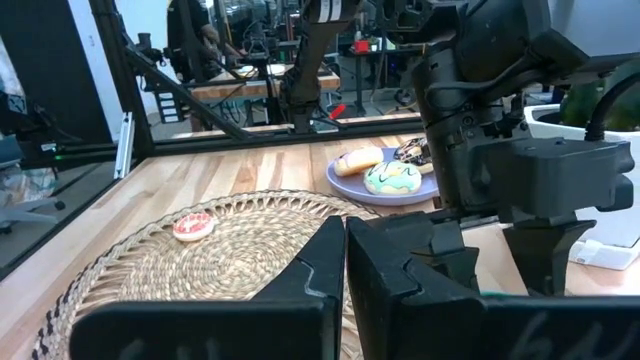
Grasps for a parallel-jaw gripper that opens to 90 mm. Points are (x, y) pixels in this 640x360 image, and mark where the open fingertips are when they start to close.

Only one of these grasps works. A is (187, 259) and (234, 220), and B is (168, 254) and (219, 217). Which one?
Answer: B

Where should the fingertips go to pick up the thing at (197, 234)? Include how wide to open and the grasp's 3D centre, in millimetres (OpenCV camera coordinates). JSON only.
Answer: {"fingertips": [[166, 242], [224, 225]], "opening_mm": 72, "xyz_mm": [-157, 67, 416]}

